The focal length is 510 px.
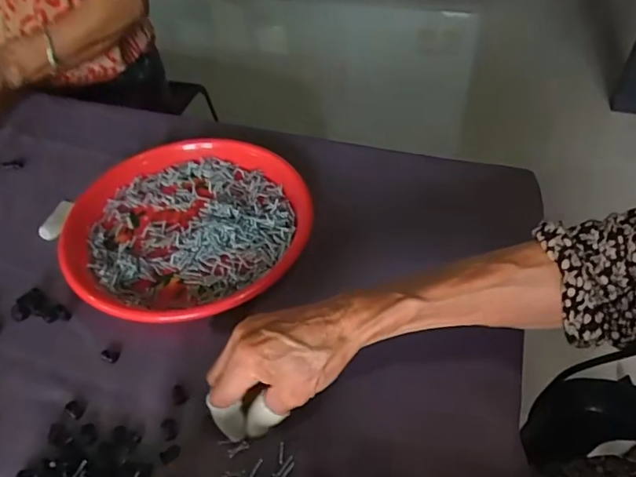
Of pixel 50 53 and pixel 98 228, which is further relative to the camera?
pixel 50 53

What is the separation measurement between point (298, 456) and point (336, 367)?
0.269 feet

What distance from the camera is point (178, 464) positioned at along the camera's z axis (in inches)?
14.53

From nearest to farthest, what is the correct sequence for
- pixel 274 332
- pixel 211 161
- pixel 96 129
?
pixel 274 332
pixel 211 161
pixel 96 129

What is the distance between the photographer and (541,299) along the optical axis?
34.6 centimetres

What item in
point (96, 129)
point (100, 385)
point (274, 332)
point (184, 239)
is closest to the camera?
point (274, 332)

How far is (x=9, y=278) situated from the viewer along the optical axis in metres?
0.494

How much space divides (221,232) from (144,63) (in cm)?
48.9

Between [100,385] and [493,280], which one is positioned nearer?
[493,280]

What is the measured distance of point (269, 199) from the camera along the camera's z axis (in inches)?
21.37

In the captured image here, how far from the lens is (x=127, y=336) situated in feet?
1.448

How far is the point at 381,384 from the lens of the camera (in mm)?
408

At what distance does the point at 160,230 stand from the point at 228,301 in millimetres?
136

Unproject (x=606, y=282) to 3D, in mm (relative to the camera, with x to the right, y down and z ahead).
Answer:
(188, 29, 333)

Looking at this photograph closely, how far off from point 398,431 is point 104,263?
0.304 meters

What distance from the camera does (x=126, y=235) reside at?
0.515 meters

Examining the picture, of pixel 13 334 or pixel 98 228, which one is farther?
pixel 98 228

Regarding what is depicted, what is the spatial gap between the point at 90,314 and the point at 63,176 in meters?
0.218

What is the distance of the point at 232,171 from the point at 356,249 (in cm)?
16.5

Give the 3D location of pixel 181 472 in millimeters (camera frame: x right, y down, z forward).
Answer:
(-97, 168, 365)

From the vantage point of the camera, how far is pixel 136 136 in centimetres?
62.8

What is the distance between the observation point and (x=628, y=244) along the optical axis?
32.8cm

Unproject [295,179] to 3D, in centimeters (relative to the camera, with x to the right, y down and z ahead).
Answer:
(-2.4, -6.3, 54.2)
